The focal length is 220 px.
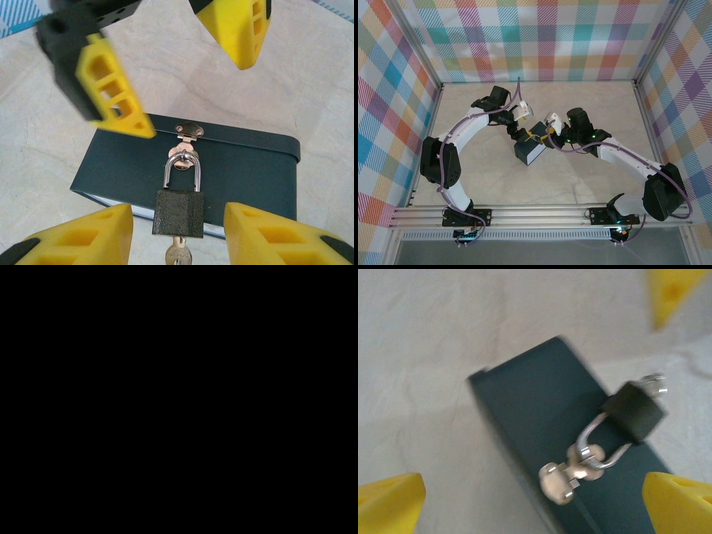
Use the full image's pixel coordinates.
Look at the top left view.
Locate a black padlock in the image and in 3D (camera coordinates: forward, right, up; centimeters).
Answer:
(178, 212), at (13.6, 0.2, -5.0)

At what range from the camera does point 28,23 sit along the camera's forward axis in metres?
0.55

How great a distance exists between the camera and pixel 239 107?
0.34 m

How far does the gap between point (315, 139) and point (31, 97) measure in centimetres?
47.1

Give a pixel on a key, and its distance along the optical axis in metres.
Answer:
[178,255], 0.124 metres

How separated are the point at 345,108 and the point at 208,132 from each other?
272mm

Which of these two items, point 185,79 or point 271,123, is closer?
point 271,123

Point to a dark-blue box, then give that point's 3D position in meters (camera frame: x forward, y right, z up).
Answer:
(243,171), at (0.156, 0.050, -0.028)

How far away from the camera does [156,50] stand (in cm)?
42.5

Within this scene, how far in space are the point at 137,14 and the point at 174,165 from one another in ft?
1.50

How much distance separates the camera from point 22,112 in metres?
0.38

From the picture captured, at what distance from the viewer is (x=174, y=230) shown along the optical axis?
132mm

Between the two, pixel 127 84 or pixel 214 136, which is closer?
pixel 127 84

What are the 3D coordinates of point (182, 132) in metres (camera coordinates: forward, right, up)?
(0.174, 0.007, 0.001)

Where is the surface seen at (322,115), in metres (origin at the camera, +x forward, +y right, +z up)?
(0.317, 0.219, 0.026)

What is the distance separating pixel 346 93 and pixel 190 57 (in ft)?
0.86

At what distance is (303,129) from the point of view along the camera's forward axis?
1.015 ft

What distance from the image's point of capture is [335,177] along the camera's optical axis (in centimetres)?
27.0

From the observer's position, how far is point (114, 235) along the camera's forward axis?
0.07m
